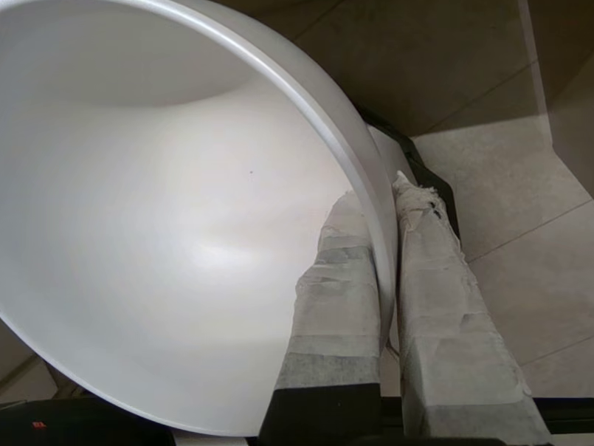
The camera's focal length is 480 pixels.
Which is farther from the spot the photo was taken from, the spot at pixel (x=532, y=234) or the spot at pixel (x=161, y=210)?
spot at pixel (x=532, y=234)
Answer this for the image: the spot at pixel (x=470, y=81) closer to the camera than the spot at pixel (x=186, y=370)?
No
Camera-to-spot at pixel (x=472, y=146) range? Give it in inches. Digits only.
40.6
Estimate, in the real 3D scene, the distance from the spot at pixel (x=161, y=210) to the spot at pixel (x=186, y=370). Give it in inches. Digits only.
3.0
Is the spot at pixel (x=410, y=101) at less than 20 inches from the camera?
No
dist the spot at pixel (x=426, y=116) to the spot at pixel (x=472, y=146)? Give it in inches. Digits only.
4.9
